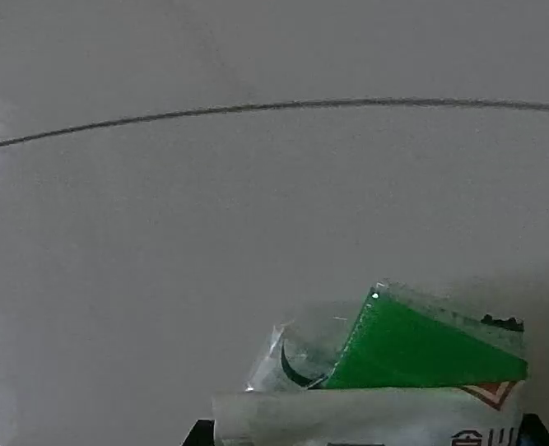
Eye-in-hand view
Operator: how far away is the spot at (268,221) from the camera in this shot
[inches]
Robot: 5.4 inches
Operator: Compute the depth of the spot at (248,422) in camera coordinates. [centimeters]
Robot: 10.0 centimeters
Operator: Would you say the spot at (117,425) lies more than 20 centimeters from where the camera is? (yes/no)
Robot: no
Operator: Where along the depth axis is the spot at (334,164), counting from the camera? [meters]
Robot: 0.134 meters
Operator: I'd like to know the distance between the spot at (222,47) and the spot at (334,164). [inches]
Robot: 2.1 inches
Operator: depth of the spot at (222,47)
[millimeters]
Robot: 151 millimeters
